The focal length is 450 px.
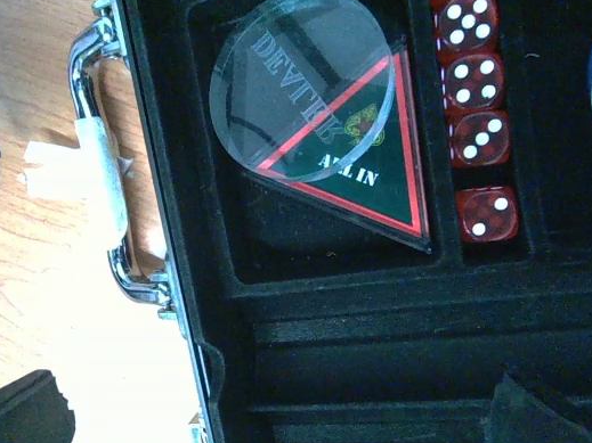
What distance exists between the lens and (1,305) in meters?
0.206

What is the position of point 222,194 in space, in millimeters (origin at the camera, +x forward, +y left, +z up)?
(153, 25, 9)

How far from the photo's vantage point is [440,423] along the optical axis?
16.0 cm

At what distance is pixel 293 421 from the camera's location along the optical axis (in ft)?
0.566

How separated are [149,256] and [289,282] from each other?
0.229 feet

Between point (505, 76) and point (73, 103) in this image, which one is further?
point (73, 103)

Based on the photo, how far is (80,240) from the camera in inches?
7.56

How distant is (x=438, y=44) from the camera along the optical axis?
0.136 meters

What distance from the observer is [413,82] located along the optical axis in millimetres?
142

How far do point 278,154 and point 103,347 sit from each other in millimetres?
124

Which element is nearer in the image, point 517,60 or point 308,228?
point 517,60

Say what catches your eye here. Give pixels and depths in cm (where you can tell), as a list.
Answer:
- clear dealer disc (306,78)
- open black case (363,339): 16.5 cm

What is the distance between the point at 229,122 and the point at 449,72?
0.070 metres

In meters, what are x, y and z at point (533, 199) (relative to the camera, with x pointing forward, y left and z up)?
(0.134, -0.069, 0.006)

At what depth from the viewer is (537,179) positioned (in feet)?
0.442

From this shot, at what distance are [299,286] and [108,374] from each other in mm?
112

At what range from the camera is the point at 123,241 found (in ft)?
0.570
